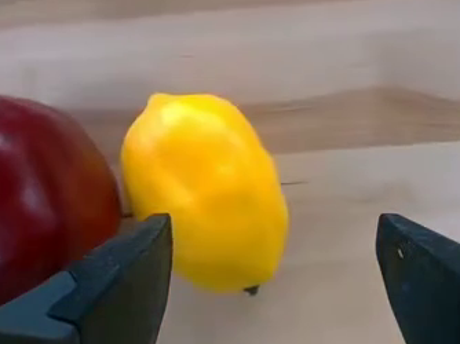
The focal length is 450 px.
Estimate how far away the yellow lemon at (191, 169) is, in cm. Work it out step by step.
Real span ≈ 6.7 cm
Opposite edges: (144, 107), (271, 275)
Span in pixels = √((271 − 144)² + (275 − 107)²) = 211 px
Distance from the camera = focal length × real span / span in pixels = 450 × 6.7 / 211 = 14.3 cm
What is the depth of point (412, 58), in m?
0.170
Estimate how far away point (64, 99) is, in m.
0.175
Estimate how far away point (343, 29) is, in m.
0.171
